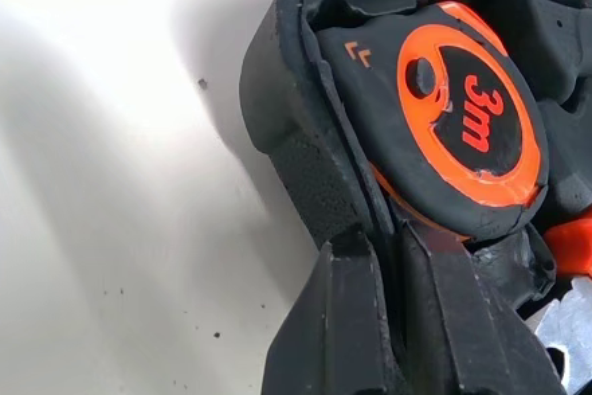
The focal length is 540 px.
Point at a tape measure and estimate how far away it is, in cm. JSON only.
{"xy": [442, 110], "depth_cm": 10.7}
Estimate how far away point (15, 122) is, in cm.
9.9
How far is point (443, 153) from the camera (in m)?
0.10
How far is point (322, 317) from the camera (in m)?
0.07
